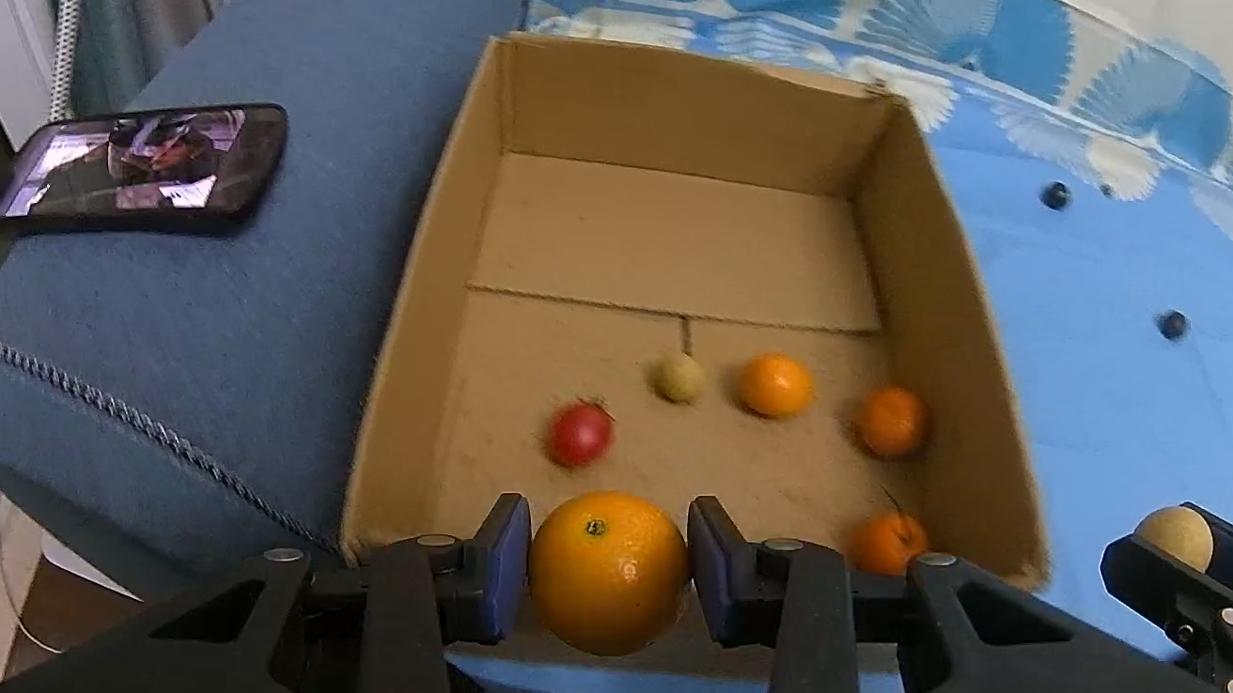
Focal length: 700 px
(1) Sweeping a sheet leftward across the whole view, which ends up covered last: the phone or the red cherry tomato seen at (583, 428)?
a) the red cherry tomato b) the phone
Solution: b)
(2) If a plate must go to the left of both the phone and the small yellow-green fruit seen at (1173, 530) in the image, which one must it go beside, the small yellow-green fruit seen at (1173, 530) or the phone?
a) the small yellow-green fruit b) the phone
Solution: b)
(3) If the phone and the small yellow-green fruit seen at (1173, 530) swapped places, would the phone end up closer to the camera than it is now?
a) no b) yes
Solution: b)
(4) Would the phone take up more of the picture if it were relocated to the small yellow-green fruit seen at (1173, 530)'s position?
a) yes b) no
Solution: a)
